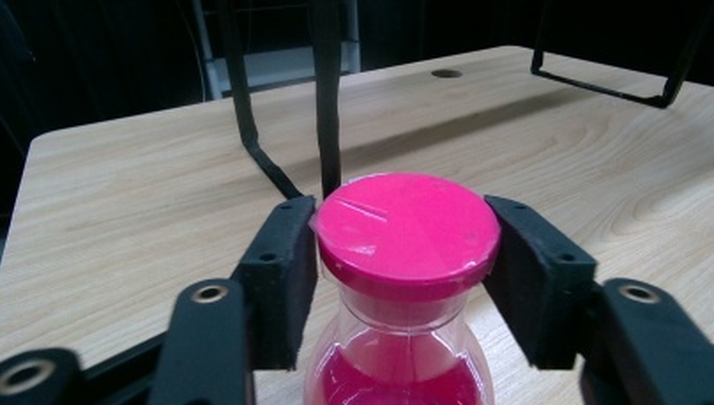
From the camera, pixel (x=15, y=98) is more distant than the wooden table at (x=128, y=213) by eighty-three centimetres.
Comparing how far pixel (x=398, y=296) and pixel (x=174, y=252) are from the camera, the farther is pixel (x=174, y=252).
The range from the camera to pixel (x=377, y=25) is two hundred twelve centimetres.
